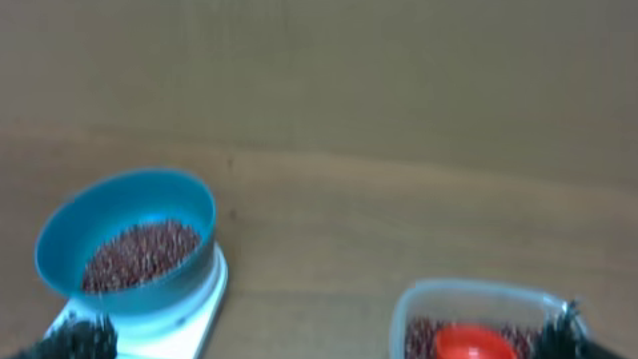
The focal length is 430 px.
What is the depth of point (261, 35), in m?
0.574
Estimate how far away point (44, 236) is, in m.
0.411
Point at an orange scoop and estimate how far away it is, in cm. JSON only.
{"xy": [477, 358], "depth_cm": 36.1}
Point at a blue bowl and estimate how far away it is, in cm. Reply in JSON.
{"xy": [151, 194], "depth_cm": 48.6}
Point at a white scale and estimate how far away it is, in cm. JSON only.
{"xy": [163, 335], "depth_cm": 41.3}
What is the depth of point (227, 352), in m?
0.423
